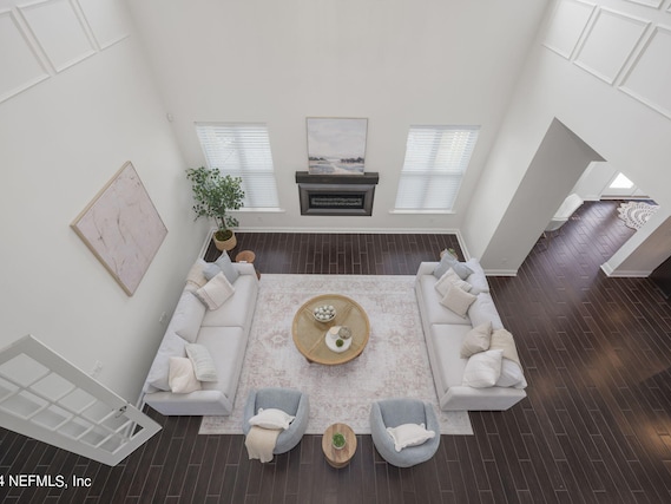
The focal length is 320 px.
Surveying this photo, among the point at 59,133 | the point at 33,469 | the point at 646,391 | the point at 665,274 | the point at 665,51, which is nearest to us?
the point at 665,51

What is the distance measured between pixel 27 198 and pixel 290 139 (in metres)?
3.44

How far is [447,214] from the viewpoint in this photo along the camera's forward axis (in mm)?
6280

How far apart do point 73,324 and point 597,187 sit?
9.58m

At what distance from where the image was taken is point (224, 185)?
5272 mm

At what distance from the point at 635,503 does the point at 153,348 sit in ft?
19.8

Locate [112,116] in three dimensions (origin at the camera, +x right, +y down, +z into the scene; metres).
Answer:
(-2.58, -1.57, 3.68)

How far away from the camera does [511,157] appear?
4.67 m

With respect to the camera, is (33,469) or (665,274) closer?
(33,469)

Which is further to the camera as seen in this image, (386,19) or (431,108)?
(431,108)

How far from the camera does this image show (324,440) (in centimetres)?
348

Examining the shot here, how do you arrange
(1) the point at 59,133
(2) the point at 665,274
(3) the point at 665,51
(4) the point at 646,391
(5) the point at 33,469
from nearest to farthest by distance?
1. (3) the point at 665,51
2. (1) the point at 59,133
3. (5) the point at 33,469
4. (4) the point at 646,391
5. (2) the point at 665,274

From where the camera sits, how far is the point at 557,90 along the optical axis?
3.70m

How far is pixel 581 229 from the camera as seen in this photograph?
21.7ft

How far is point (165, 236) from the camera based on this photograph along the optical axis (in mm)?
4743

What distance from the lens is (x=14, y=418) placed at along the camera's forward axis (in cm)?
245

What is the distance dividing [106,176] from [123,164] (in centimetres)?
33

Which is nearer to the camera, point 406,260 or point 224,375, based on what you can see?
point 224,375

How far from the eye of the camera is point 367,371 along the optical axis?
4.43 m

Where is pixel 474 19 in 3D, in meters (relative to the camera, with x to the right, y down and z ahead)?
(1.79, -2.99, 4.03)

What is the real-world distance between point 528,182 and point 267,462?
15.9 ft

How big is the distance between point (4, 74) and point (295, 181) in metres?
3.73

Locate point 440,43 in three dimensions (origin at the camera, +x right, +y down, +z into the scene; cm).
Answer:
(141, -280, 422)
